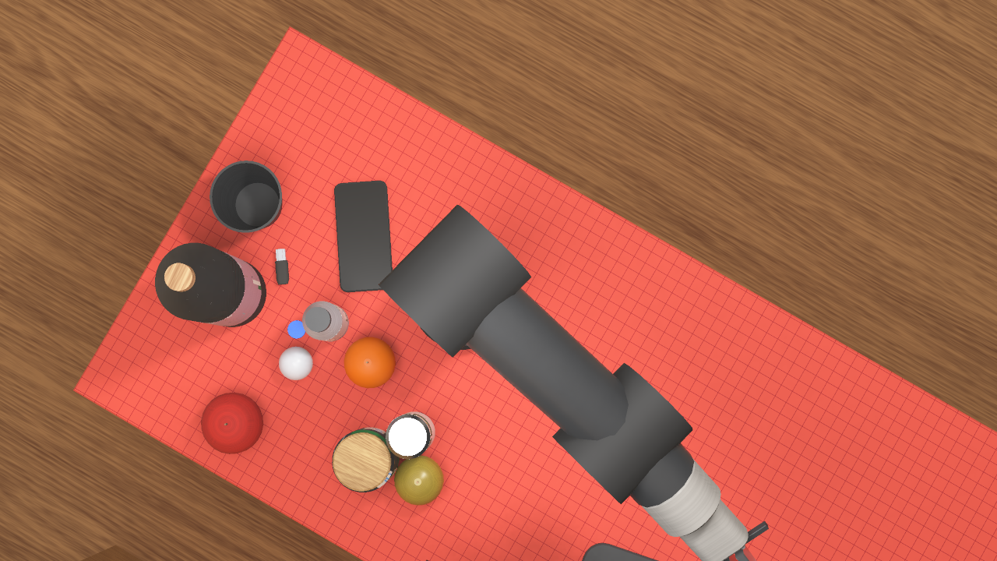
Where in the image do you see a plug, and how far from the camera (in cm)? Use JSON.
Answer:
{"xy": [281, 267], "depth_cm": 185.2}

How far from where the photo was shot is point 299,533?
9.083ft

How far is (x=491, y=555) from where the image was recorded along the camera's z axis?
1.840 m

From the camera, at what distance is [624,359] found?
1855 mm

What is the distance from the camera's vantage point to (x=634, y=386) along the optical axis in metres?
1.408

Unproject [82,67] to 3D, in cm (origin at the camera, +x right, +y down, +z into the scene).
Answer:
(-81.3, -41.6, 282.7)

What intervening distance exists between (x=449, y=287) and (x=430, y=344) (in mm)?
583

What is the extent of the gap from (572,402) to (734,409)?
1.756 ft

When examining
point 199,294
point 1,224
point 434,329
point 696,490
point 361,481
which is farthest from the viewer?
point 1,224

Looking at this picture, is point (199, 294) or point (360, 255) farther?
point (360, 255)

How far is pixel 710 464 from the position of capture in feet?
6.058

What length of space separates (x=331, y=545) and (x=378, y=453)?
108.5 centimetres

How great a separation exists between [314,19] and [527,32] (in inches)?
16.46

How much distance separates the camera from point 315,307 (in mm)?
1732

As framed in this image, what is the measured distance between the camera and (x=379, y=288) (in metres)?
1.854

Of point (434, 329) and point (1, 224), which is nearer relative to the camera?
point (434, 329)

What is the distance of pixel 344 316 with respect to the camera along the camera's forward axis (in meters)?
1.817

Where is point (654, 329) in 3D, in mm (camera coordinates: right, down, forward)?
(200, 62, 1858)
